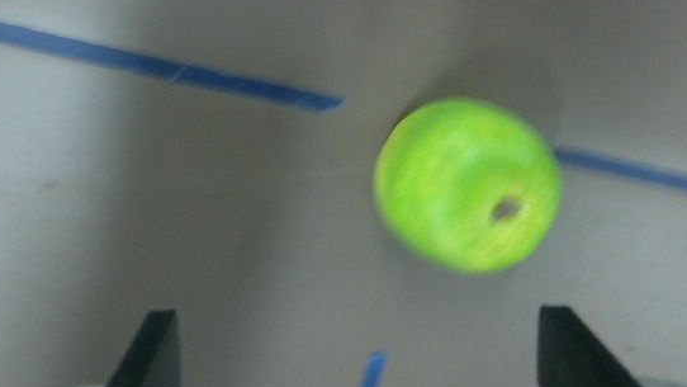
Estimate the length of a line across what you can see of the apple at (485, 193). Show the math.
Real size: about 8.8 cm
Endpoints: (386, 144), (550, 226)
Size in the image = sqrt((550 - 386)^2 + (226 - 144)^2) = 183 px
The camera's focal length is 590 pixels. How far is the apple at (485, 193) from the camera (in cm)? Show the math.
Distance = focal length * real size / size in the image = 590 * 8.8 / 183 = 28.4 cm
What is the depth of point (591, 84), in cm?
32.7
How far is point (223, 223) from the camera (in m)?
0.330
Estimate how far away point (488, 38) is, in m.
0.316
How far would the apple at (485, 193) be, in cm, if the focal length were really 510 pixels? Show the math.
Distance = focal length * real size / size in the image = 510 * 8.8 / 183 = 24.5 cm
